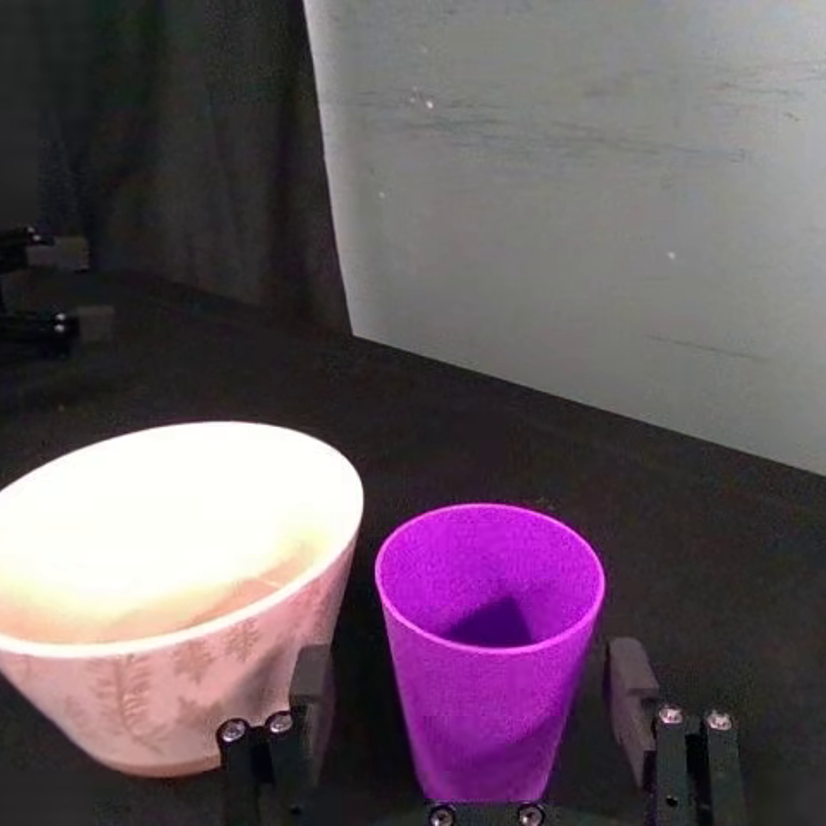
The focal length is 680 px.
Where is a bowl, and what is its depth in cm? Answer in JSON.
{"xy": [150, 577], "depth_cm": 28.2}
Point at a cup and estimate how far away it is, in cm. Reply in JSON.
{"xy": [491, 661], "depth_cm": 15.7}
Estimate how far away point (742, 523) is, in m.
0.35
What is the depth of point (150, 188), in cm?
86.1
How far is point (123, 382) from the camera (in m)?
0.52
